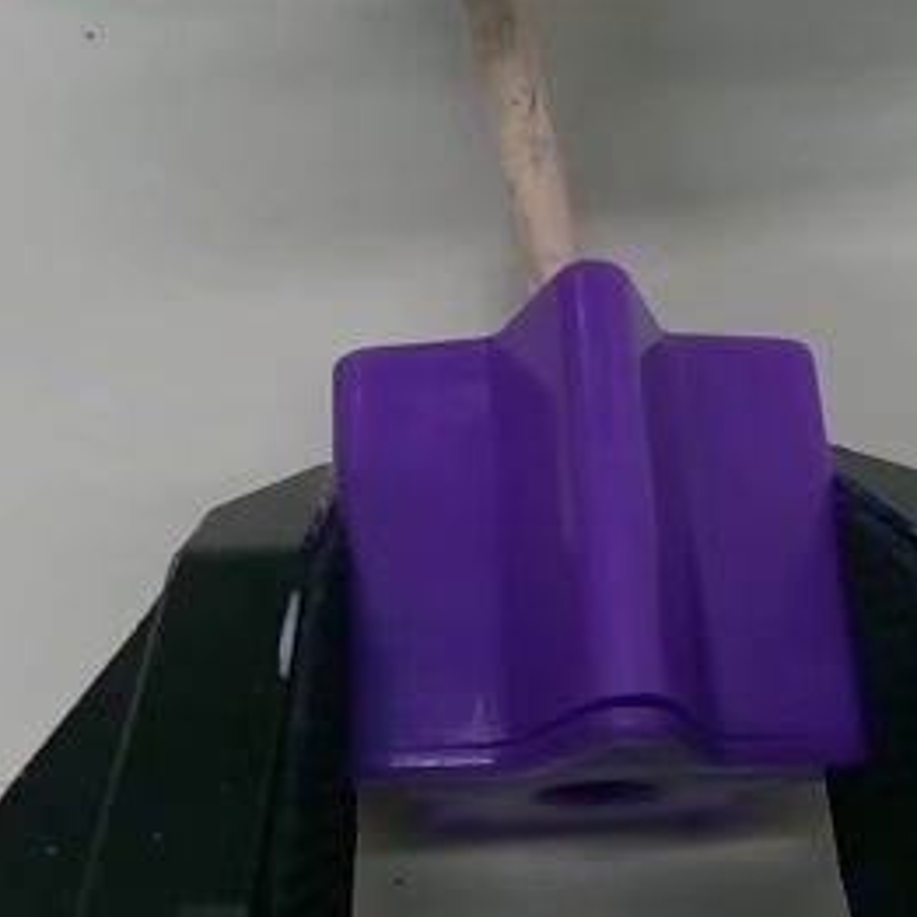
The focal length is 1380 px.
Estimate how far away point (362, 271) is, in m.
0.114
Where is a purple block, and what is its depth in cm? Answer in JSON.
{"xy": [579, 498], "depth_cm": 7.5}
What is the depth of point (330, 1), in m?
0.128
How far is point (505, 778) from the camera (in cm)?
7.7
